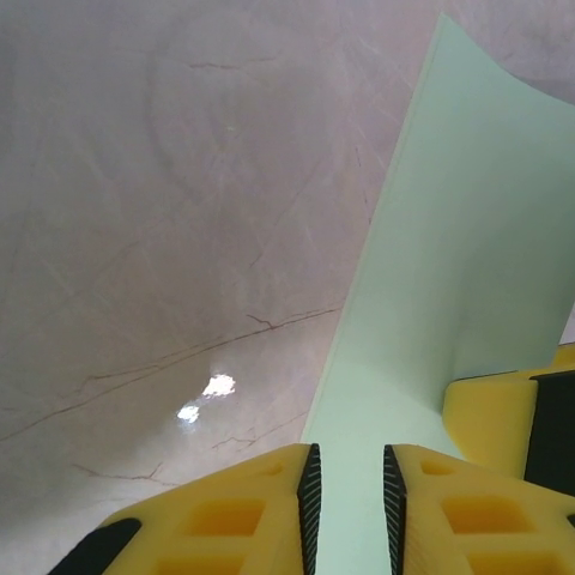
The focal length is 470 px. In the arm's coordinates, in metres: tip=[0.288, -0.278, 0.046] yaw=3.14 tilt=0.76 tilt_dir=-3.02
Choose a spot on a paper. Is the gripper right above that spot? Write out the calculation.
Paper: pixel (504, 173)
Where the gripper would land: (268, 404)
Gap right in the image ~ 0.091 m
Gap up in the image ~ 0.046 m
Image right, in the arm's axes = (cos(yaw), sin(yaw)) = (cos(3.14), sin(3.14)) = (-1.000, 0.002)
Image up, in the arm's axes = (-sin(yaw), cos(yaw)) = (-0.002, -1.000)
Move = gap right * image right + gap up * image up = 0.091 * (-1.000, 0.002) + 0.046 * (-0.002, -1.000) = (-0.091, -0.046) m
New position = tip + move = (0.288, -0.278) + (-0.091, -0.046) = (0.197, -0.324) m
Distance to move = sqrt((-0.091)**2 + (-0.046)**2) = 0.102 m
Lined up (within 0.02 m)? 0.102 >= 0.02, so no
